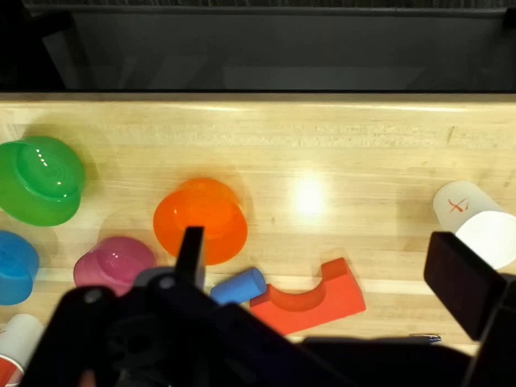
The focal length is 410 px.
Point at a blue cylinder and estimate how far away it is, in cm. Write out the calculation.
Pixel: (239, 286)
Opposite edges: (232, 276), (245, 302)
Apparent size = √((245 - 232)² + (302 - 276)²) = 29 px
True size ≈ 4.0 cm
Depth = focal length · true size / apparent size = 410 · 4.0 / 29 = 56.6 cm
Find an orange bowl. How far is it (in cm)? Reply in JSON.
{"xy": [200, 218], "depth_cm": 54.4}
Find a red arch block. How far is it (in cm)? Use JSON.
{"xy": [316, 307], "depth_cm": 57.2}
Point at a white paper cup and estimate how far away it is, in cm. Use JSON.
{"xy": [461, 202], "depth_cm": 45.6}
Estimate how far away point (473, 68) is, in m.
1.352
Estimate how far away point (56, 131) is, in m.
0.496
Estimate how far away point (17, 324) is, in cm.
66.8
